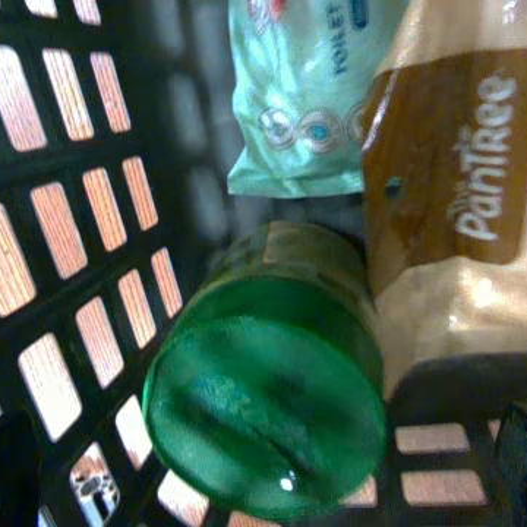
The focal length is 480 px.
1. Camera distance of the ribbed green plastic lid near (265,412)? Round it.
12 cm
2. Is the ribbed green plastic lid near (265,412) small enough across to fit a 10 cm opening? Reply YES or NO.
YES
